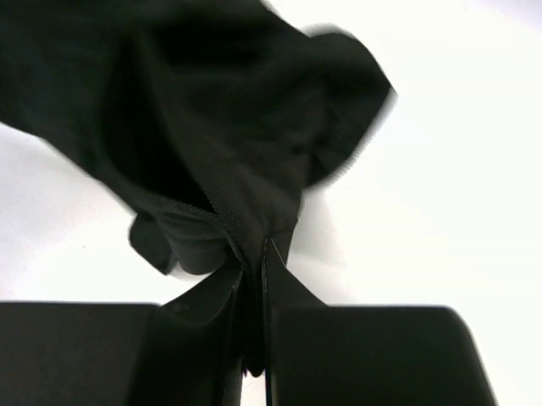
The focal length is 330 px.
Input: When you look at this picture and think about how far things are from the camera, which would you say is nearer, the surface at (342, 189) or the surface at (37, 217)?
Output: the surface at (342, 189)
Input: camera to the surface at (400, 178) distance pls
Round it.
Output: 14 inches
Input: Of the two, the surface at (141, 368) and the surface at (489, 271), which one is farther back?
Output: the surface at (489, 271)
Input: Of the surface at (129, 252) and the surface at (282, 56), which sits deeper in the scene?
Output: the surface at (129, 252)
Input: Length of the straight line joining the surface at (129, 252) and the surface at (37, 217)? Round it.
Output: 6 inches
